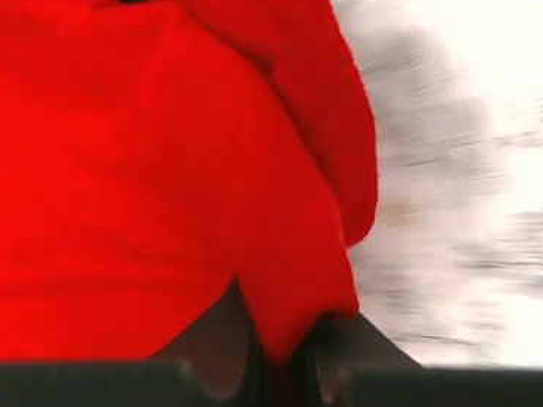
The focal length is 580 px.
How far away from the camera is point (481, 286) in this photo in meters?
0.219

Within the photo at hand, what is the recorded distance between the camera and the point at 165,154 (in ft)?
0.600

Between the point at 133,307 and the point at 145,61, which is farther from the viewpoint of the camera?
the point at 133,307

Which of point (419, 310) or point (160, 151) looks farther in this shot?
point (419, 310)

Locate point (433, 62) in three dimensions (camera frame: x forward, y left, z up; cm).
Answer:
(20.2, -5.7, 5.0)

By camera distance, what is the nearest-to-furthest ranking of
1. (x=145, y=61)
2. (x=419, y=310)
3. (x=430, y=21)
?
(x=145, y=61), (x=430, y=21), (x=419, y=310)

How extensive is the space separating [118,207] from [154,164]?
2.2cm

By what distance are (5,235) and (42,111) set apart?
0.051m

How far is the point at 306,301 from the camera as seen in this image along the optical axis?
10.2 cm

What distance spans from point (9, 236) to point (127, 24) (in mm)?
93

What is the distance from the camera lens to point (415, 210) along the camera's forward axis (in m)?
0.216

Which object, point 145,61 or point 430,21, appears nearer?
point 145,61

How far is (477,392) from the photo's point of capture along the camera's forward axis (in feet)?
0.108

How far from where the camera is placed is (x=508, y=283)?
218 millimetres

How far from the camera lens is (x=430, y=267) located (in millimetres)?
220

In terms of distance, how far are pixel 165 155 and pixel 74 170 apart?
0.125 ft

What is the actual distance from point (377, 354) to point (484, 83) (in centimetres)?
14.9

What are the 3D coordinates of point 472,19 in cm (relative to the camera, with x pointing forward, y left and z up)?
(19.7, -7.0, 6.4)

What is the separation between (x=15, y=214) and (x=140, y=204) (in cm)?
5.3

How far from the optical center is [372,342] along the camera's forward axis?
0.087 m

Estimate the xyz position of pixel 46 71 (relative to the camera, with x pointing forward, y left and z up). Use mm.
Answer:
(191, 74, 43)

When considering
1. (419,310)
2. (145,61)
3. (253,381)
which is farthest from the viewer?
(419,310)

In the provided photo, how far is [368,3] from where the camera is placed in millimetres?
200
